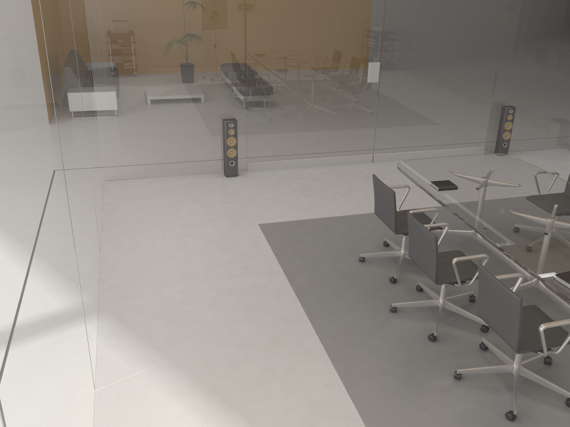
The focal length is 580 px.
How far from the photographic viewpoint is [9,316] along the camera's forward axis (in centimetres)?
156

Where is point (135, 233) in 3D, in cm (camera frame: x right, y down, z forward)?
(-144, 19, 570)

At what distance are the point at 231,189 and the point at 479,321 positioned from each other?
343 cm

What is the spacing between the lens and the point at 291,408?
11.6 ft

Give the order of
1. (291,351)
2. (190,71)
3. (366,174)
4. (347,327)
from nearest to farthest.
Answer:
(291,351)
(347,327)
(190,71)
(366,174)

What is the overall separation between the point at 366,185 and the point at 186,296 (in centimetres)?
305

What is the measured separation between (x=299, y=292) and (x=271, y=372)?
995mm

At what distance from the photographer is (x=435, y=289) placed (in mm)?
4800

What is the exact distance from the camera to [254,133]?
718 cm

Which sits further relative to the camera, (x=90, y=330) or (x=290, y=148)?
(x=290, y=148)

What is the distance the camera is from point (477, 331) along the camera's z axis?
4267 millimetres

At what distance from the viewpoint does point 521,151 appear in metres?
8.33

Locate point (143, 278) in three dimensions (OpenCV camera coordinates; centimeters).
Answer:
(-118, 54, 492)

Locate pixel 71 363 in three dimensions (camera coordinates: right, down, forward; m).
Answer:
(-0.97, 0.68, 2.69)

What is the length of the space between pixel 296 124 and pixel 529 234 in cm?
375

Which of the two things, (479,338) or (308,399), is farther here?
(479,338)

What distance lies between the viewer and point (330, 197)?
6622 mm

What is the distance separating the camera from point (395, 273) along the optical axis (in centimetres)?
487

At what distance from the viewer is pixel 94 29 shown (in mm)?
6263

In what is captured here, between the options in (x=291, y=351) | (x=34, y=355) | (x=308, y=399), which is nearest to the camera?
(x=34, y=355)

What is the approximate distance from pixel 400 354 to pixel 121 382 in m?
1.86

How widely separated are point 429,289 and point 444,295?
0.23m

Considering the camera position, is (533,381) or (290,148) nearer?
(533,381)
